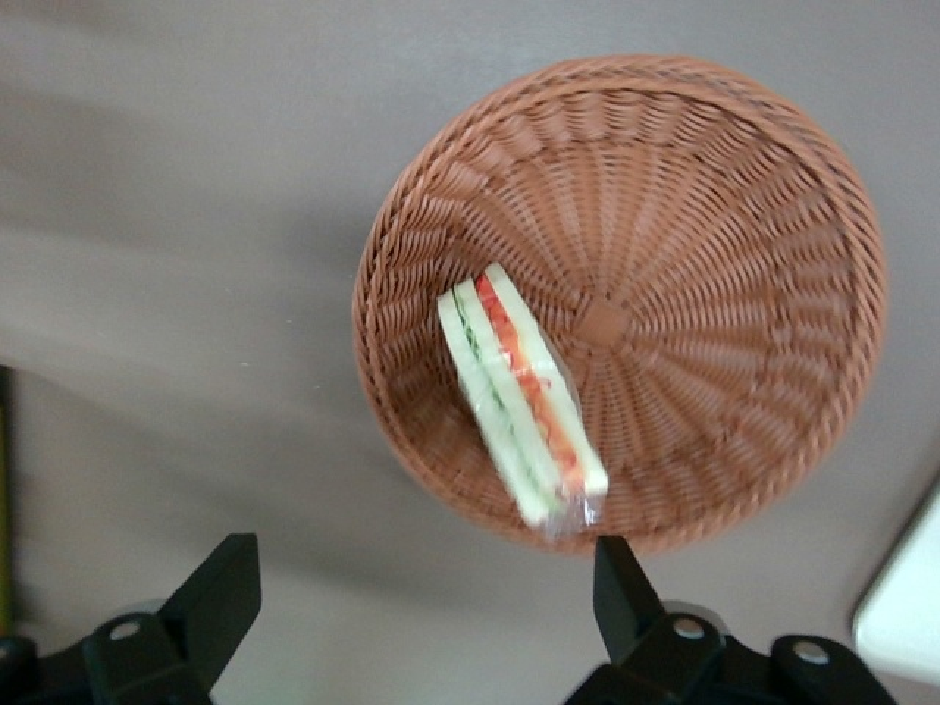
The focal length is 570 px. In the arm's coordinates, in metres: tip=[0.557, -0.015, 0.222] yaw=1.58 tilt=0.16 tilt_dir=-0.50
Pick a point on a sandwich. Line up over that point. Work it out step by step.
Sandwich: pixel (522, 397)
Going straight down, the gripper lands at: (472, 367)
Offset right in the image ≈ 0.027 m
Offset up in the image ≈ -0.009 m
Image right, in the arm's axes = (cos(yaw), sin(yaw)) = (cos(1.58), sin(1.58)) = (-0.009, 1.000)
Image up, in the arm's axes = (-sin(yaw), cos(yaw)) = (-1.000, -0.009)
Move = offset right × image right + offset up × image up = 0.027 × (-0.009, 1.000) + (-0.009) × (-1.000, -0.009) = (0.009, 0.027) m
Target = tip + move = (0.557, -0.015) + (0.009, 0.027) = (0.566, 0.012) m
Length of the move = √(0.009² + 0.027²) = 0.028 m
Lined up before moving (within 0.02 m)? 0.028 ≥ 0.02, so no
